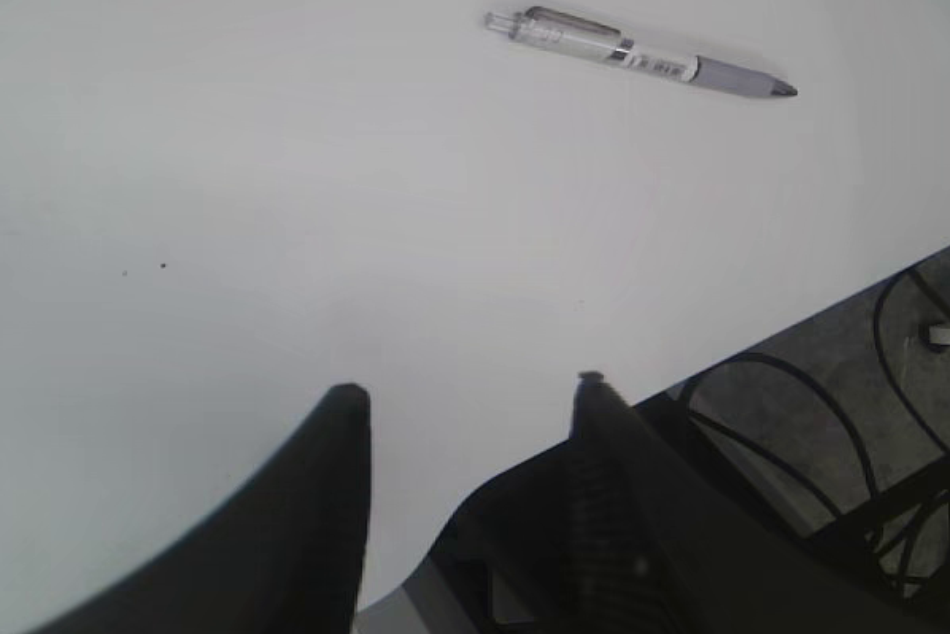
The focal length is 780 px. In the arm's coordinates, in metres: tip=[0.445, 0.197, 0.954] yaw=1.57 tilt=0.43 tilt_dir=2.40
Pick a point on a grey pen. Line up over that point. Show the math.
Grey pen: pixel (544, 29)
Where the gripper would land: (320, 289)
Offset right in the picture ≈ 0.087 m
Offset up in the picture ≈ 0.103 m
Picture right, in the arm's axes = (cos(yaw), sin(yaw)) = (cos(1.57), sin(1.57)) = (0.001, 1.000)
Picture up, in the arm's axes = (-sin(yaw), cos(yaw)) = (-1.000, 0.001)
Move = offset right × picture right + offset up × picture up = 0.087 × (0.001, 1.000) + 0.103 × (-1.000, 0.001) = (-0.103, 0.087) m
New position = tip + move = (0.445, 0.197) + (-0.103, 0.087) = (0.342, 0.284) m
Distance to move = √((-0.103)² + 0.087²) = 0.135 m
Lined up before moving (within 0.02 m)? 0.135 ≥ 0.02, so no
